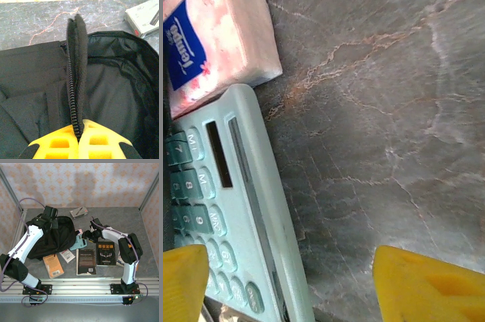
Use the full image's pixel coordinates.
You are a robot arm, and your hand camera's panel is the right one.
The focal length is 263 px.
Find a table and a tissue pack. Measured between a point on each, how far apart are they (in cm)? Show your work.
Table: at (396, 135), depth ≈ 10.7 cm
Tissue pack: at (213, 50), depth ≈ 11.0 cm
Gap across the image ≈ 8.4 cm
Depth gap = 11.0 - 10.7 = 0.3 cm
Straight-line distance = √(gap across the image² + depth gap²) = √(8.4² + 0.3²) = 8.4 cm
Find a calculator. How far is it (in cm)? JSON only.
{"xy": [227, 220], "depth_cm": 13.2}
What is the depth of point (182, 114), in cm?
13.7
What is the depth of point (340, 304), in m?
0.14
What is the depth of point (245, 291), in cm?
13.6
